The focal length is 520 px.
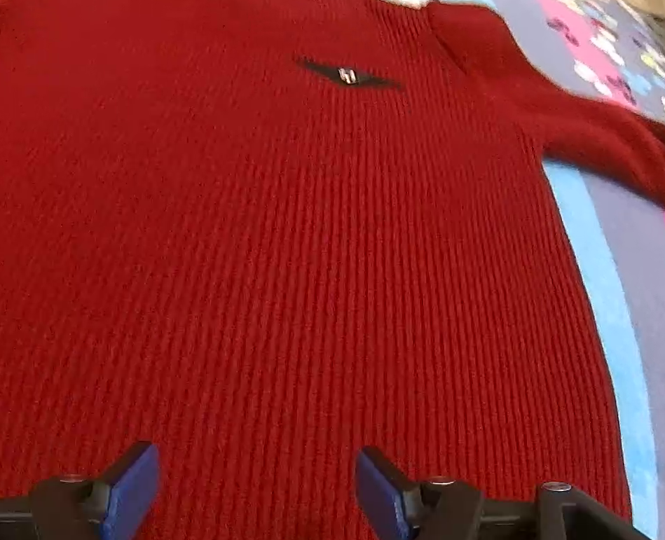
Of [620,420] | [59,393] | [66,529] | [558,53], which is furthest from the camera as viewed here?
[558,53]

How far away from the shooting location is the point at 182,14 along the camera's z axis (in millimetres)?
379

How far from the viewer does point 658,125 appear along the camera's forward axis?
1.584 ft

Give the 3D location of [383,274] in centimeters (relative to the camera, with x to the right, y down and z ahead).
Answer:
(2.7, 0.2, 28.1)

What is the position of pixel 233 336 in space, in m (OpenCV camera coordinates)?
(-0.045, 0.030, 0.236)

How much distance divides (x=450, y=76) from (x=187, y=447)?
1.199ft

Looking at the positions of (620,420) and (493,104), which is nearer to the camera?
(620,420)

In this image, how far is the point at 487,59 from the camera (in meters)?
0.45

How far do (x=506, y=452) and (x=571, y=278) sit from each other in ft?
0.46

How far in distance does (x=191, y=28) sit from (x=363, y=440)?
326 millimetres

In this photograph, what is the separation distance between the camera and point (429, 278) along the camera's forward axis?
288 mm

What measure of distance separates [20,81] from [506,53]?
41.9 centimetres

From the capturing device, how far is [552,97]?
17.80 inches

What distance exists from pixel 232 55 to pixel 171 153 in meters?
0.12

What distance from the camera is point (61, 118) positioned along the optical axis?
0.28 meters

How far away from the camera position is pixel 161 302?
23.4cm

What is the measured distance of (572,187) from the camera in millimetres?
414

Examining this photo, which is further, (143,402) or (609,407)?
(609,407)

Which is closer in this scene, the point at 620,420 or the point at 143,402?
the point at 143,402

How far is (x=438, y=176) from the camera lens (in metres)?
0.34

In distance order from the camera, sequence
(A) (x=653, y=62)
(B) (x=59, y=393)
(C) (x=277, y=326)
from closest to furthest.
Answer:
1. (B) (x=59, y=393)
2. (C) (x=277, y=326)
3. (A) (x=653, y=62)

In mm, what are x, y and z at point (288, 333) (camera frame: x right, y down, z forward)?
(-21, 30, 244)

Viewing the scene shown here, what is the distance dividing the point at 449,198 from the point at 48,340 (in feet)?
0.82
